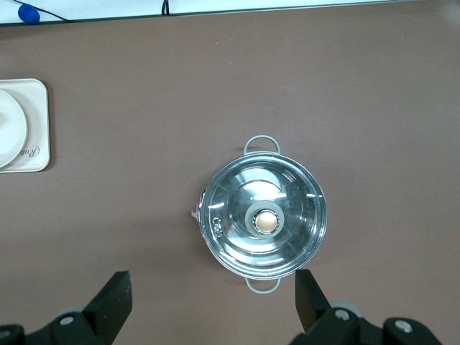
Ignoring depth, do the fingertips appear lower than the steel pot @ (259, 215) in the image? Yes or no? Yes
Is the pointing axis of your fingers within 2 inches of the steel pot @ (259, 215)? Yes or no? No
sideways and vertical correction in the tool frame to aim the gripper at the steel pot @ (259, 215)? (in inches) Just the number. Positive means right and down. 2.4, 1.9
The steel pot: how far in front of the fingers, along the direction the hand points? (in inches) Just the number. 12.2
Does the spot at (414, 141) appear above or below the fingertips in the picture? Above
